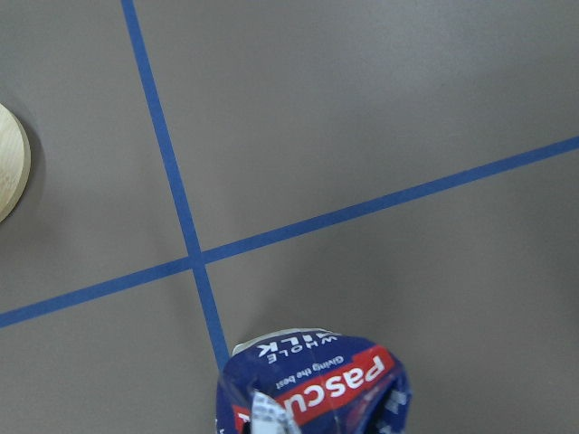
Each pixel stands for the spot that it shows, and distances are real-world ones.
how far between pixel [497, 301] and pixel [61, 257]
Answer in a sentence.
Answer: The distance separating pixel [497, 301] and pixel [61, 257] is roughly 0.327 metres.
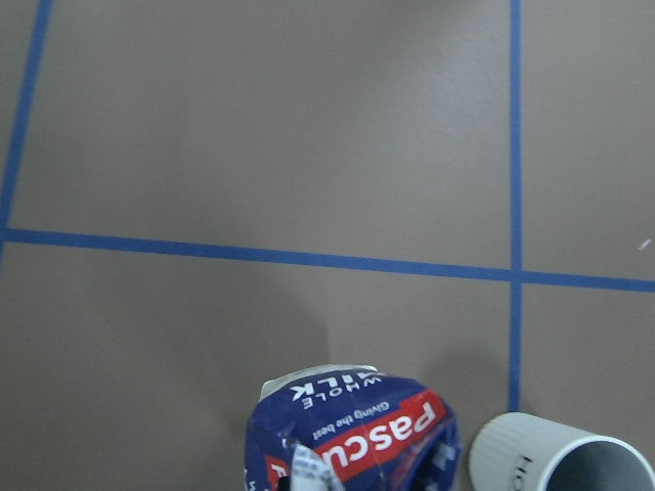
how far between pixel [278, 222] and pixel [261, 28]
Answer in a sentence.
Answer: The distance separating pixel [278, 222] and pixel [261, 28] is roughly 0.164 metres.
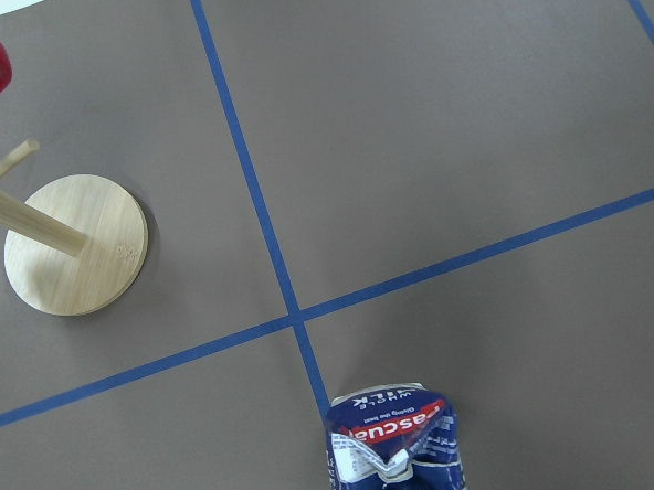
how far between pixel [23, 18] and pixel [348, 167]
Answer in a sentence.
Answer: The distance separating pixel [23, 18] and pixel [348, 167] is roughly 0.370 metres.
